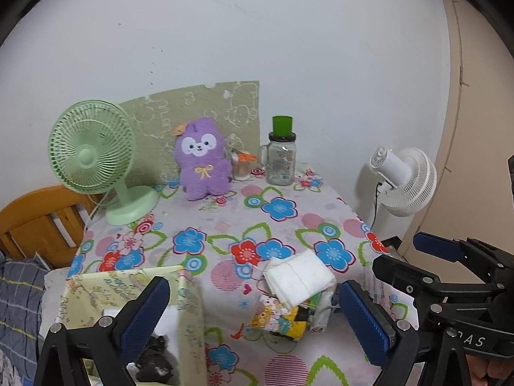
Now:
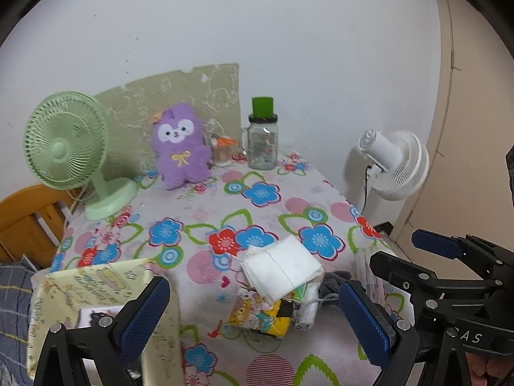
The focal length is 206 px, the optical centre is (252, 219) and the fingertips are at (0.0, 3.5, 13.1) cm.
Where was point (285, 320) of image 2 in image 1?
[302, 324]
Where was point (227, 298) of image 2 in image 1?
[249, 304]
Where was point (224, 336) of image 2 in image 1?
[246, 338]
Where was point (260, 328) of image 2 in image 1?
[280, 331]
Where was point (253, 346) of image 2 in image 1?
[272, 347]
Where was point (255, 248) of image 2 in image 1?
[276, 259]
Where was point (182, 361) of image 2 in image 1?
[206, 360]
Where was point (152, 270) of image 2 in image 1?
[185, 277]
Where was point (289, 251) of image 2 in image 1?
[307, 262]
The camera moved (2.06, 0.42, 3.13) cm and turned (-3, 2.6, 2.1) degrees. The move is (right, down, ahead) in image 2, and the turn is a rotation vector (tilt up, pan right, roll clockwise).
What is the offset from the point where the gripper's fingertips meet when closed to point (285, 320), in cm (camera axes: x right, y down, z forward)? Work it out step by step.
In image 1: (302, 324)
Lens distortion: too large to triangulate
Depth by eye ≈ 22.0 cm
Right of the camera ≈ 3.9 cm
Down from the camera ≈ 11.9 cm
From the fingertips = (right, down, depth) - fingertips = (3.9, 11.9, 22.0) - (0.0, 3.5, 13.1) = (3.9, 8.4, 8.9) cm
Is that point where the fingertips would close? no
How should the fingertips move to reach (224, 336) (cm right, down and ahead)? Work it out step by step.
In image 1: (246, 338)
Lens distortion: too large to triangulate
Depth by eye ≈ 22.8 cm
Right of the camera ≈ -3.5 cm
Down from the camera ≈ 14.7 cm
From the fingertips = (right, down, depth) - fingertips = (-3.5, 14.7, 22.8) - (0.0, 3.5, 13.1) = (-3.5, 11.2, 9.7) cm
Is that point where the fingertips would close? no
